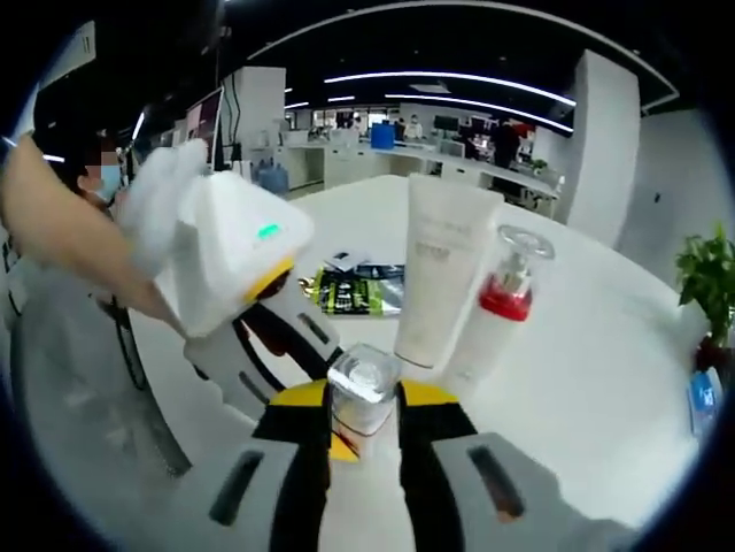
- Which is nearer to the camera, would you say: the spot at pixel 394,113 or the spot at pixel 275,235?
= spot at pixel 275,235
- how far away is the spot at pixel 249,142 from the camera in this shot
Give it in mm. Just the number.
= 3531
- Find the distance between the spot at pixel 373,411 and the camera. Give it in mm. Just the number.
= 98
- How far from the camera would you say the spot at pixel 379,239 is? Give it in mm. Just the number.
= 485
